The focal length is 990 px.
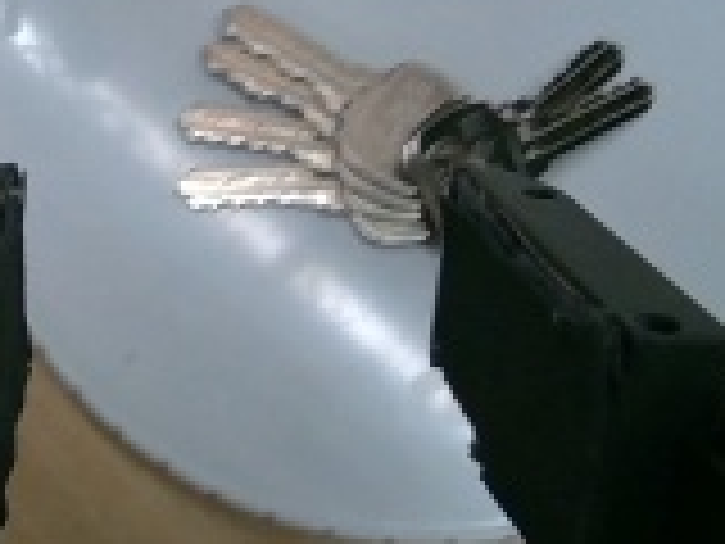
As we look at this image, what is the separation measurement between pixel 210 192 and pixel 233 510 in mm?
59

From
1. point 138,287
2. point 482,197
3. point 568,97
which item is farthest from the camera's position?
point 568,97

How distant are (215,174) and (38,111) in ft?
0.120

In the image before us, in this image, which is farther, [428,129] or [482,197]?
[428,129]

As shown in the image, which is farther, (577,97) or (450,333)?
(577,97)

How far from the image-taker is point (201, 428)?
0.174m

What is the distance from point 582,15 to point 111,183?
0.098 meters

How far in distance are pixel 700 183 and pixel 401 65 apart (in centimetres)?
5.8

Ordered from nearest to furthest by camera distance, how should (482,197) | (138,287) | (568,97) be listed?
1. (482,197)
2. (138,287)
3. (568,97)

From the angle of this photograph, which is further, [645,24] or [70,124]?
[645,24]

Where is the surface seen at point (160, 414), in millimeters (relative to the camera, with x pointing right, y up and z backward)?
(-36, -25, -173)

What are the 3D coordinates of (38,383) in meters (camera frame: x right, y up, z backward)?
(-0.062, -0.022, -0.185)

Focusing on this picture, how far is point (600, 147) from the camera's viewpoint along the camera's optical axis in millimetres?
197

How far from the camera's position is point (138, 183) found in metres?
0.181

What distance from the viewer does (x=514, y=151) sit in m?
0.194

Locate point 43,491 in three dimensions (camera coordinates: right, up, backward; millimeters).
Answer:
(-60, -42, -182)

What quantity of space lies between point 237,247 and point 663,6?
97 millimetres

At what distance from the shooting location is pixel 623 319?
77 mm

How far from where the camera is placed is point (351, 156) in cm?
18.9

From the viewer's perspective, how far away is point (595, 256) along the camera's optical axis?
0.288 feet

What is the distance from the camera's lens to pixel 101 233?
178 mm

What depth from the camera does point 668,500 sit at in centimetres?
8.0
